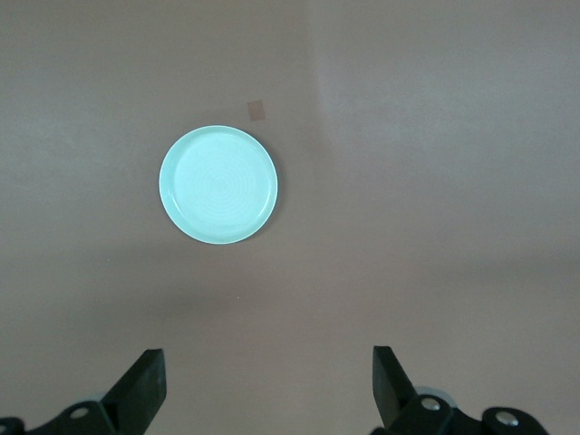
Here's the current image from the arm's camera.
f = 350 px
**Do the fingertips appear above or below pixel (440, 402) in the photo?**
above

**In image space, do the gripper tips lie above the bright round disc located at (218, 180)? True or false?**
false

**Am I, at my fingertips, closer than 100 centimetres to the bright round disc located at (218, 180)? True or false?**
true

